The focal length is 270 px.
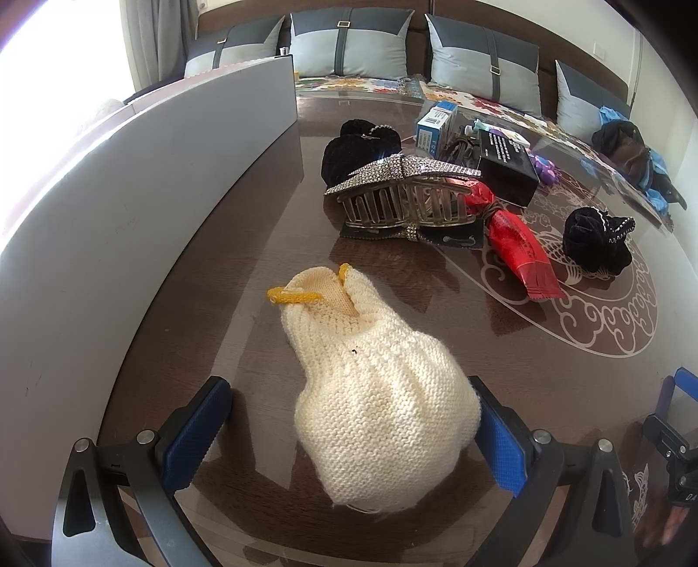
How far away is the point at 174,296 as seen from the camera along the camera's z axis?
0.144 metres

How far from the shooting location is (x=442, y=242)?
147mm

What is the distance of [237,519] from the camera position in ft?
0.263

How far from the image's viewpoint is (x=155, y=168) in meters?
0.115

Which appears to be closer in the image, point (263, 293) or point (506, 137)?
point (263, 293)

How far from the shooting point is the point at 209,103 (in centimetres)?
13.8

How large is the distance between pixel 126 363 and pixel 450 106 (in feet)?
1.317

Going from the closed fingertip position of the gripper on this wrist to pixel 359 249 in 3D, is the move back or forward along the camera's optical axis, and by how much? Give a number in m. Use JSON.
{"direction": "forward", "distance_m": 0.031}

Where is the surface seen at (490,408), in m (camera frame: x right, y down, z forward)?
(0.054, 0.038, 0.082)

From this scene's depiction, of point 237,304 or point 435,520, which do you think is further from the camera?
point 237,304

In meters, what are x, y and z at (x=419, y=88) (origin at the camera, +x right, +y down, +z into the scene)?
(0.284, -0.790, 0.728)

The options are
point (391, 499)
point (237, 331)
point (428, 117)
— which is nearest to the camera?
point (391, 499)

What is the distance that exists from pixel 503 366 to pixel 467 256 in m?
0.075

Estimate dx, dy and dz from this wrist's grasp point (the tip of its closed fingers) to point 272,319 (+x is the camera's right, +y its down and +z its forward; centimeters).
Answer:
(-3.5, -2.6, 0.5)

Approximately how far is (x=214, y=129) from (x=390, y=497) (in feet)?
0.787

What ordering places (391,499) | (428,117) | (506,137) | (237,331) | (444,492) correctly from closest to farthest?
1. (391,499)
2. (444,492)
3. (237,331)
4. (428,117)
5. (506,137)

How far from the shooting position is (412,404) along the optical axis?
7.1cm

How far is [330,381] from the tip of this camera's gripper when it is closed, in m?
0.052

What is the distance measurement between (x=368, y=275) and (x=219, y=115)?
0.171 metres

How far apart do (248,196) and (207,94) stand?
0.309 ft

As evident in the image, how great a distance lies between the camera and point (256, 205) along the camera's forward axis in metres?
0.191

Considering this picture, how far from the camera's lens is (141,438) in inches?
2.35

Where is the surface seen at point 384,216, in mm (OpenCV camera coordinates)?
(25, -51, 152)

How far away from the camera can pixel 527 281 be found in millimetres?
120

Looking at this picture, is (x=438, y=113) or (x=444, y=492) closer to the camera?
(x=444, y=492)

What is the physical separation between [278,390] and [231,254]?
3.76 inches

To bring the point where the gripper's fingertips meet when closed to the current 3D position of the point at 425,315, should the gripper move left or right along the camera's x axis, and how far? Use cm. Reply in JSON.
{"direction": "right", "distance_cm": 4.4}
